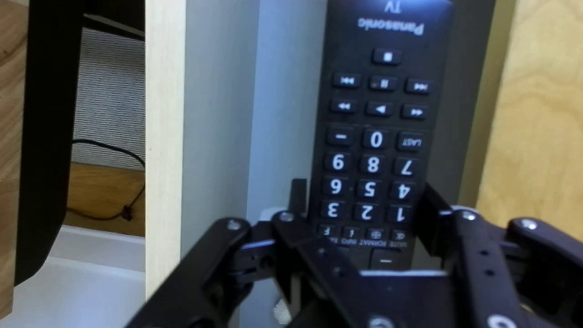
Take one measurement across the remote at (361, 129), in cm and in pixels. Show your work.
Actual size: about 4.9 cm
Edge pixels: (315, 125), (432, 137)
Apparent size = sqrt((432 - 315)^2 + (137 - 125)^2) = 118 px
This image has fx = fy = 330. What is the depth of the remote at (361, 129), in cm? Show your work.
Depth = focal length * actual size / apparent size = 330 * 4.9 / 118 = 13.7 cm
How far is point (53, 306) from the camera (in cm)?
80.6
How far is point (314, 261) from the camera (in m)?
0.092
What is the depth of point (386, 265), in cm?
14.8
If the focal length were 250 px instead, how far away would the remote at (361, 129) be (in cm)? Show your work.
Depth = focal length * actual size / apparent size = 250 * 4.9 / 118 = 10.4 cm
